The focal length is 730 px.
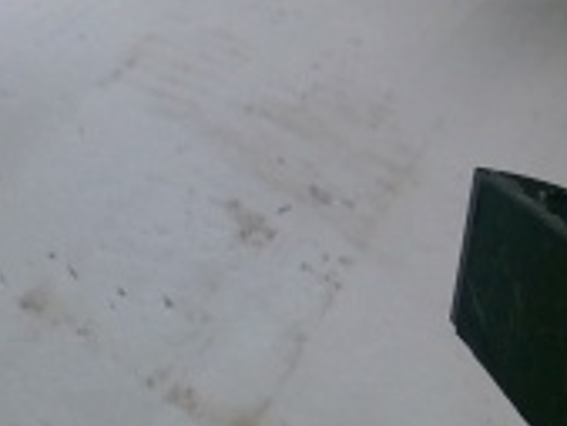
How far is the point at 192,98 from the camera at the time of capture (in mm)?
286

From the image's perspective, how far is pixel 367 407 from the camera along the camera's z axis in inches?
7.88

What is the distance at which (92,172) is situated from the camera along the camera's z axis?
24.3 centimetres

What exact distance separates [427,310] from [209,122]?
0.347 ft

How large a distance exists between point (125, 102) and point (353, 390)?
142 millimetres

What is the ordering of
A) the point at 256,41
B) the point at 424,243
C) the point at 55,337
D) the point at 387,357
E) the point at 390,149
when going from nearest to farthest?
the point at 55,337, the point at 387,357, the point at 424,243, the point at 390,149, the point at 256,41

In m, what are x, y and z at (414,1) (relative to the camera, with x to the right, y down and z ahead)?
(0.063, -0.106, 0.382)

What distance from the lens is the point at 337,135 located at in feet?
0.941

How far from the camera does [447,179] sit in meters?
0.280

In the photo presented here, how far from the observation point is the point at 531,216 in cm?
9.8

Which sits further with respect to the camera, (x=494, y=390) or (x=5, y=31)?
(x=5, y=31)

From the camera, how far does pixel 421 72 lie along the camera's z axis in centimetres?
33.3

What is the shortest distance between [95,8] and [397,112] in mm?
142

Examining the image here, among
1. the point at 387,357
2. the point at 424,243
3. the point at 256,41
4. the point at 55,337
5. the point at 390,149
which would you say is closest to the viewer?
the point at 55,337

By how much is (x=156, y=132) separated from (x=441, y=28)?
16.7 cm

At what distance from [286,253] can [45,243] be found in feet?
0.250

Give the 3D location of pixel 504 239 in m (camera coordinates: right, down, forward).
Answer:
(0.029, 0.004, 0.104)

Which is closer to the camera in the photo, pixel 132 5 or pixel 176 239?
pixel 176 239

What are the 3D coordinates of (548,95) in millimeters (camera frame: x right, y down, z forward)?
(111, -51, 338)

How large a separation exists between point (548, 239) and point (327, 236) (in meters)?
0.150

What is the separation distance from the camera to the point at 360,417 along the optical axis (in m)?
0.197

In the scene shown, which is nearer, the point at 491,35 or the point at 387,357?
the point at 387,357

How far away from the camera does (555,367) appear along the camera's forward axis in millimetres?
93
